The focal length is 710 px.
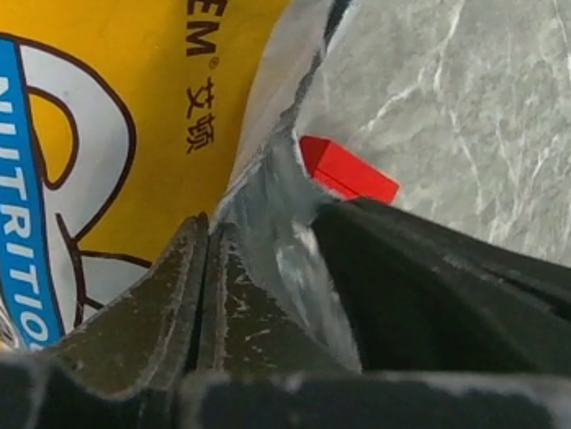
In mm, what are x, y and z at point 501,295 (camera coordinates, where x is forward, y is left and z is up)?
(120, -35, -13)

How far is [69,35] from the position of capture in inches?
5.47

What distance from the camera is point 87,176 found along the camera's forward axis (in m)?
0.148

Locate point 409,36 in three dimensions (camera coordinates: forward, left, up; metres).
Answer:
(0.482, -0.085, 0.122)

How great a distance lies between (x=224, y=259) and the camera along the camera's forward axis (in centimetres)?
11.8

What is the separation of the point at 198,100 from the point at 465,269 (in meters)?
0.061

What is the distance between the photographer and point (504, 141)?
549 mm

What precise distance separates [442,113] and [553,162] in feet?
0.426

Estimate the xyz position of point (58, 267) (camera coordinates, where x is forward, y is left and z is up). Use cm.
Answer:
(15.7, 5.1, -1.2)

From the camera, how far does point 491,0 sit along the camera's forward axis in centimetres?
51.5

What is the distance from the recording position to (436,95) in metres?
0.504

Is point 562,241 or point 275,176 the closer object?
point 275,176

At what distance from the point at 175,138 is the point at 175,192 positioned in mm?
12

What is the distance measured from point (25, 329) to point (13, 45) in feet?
0.218

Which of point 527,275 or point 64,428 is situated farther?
point 527,275

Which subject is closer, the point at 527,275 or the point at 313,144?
the point at 527,275

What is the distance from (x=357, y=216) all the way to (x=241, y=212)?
0.084ft

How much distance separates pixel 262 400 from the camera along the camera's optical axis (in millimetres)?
34

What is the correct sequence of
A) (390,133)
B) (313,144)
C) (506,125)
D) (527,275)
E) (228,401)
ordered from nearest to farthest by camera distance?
(228,401), (527,275), (313,144), (390,133), (506,125)

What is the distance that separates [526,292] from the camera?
122 mm

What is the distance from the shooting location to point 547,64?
559mm

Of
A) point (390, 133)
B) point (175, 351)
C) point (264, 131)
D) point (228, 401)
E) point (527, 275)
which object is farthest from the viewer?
point (390, 133)

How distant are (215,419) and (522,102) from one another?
0.558 metres
